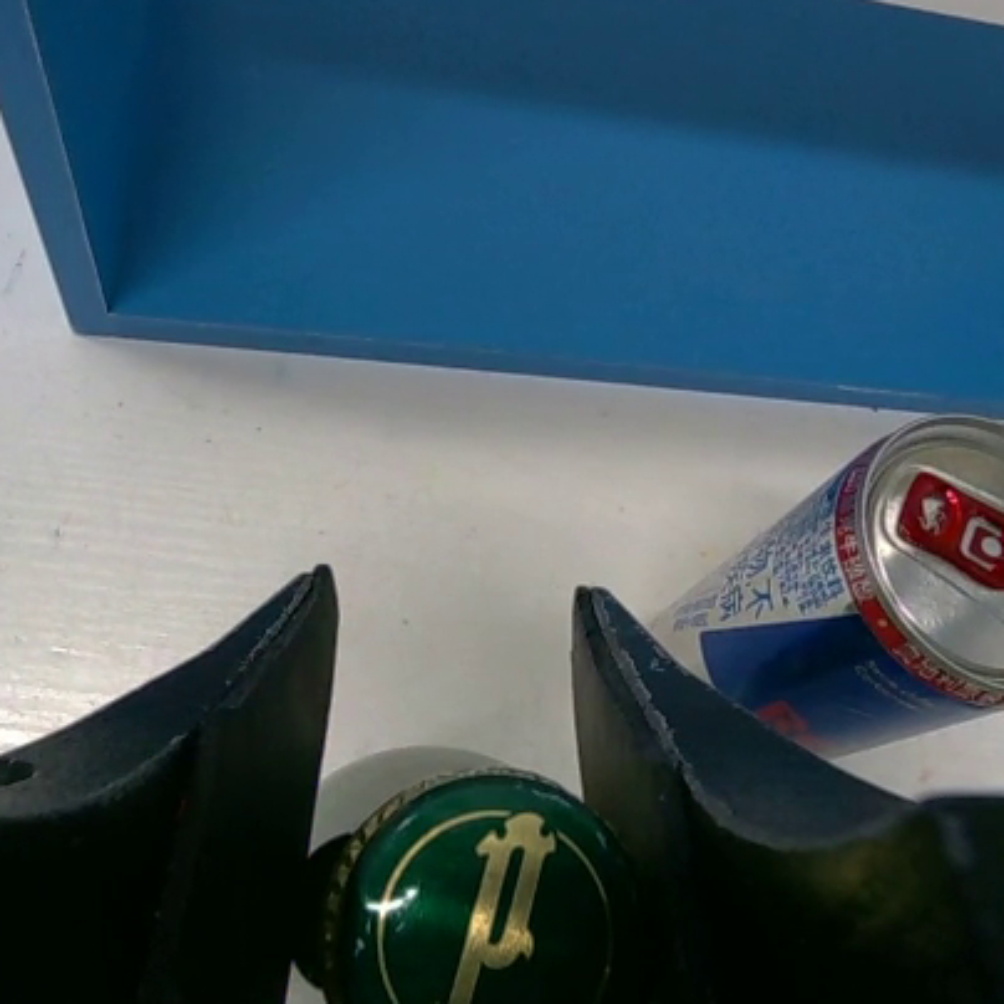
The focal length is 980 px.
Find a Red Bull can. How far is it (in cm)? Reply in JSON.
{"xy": [943, 587], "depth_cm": 16.4}
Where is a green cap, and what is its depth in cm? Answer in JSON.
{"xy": [480, 915], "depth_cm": 8.5}
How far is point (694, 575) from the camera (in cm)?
30.3
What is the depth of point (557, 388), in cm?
32.0
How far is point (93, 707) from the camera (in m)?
0.251
